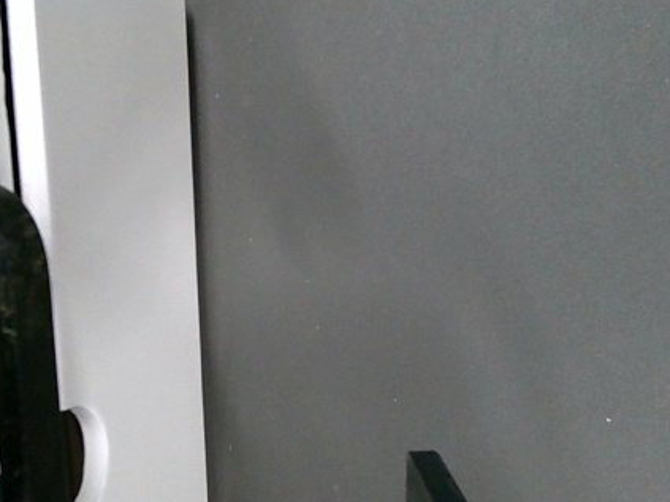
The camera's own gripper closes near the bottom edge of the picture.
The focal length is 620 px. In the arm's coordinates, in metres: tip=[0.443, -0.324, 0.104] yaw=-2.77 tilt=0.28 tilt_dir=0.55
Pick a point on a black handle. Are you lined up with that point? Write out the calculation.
Black handle: at (11, 382)
Where the gripper would land: (316, 367)
Gap right in the image ≈ -0.028 m
Gap up in the image ≈ 0.044 m (as if seen from straight overhead; perspective puts the point's pixel below the landing spot)
Image right, in the arm's axes = (cos(yaw), sin(yaw)) = (cos(-2.77), sin(-2.77)) = (-0.932, -0.363)
Image up, in the arm's axes = (-sin(yaw), cos(yaw)) = (0.363, -0.932)
Move = gap right * image right + gap up * image up = -0.028 * (-0.932, -0.363) + 0.044 * (0.363, -0.932) = (0.042, -0.031) m
New position = tip + move = (0.443, -0.324) + (0.042, -0.031) = (0.485, -0.355) m
Length of the move = sqrt(0.042^2 + (-0.031)^2) = 0.052 m
Lined up (within 0.02 m)? 0.052 >= 0.02, so no
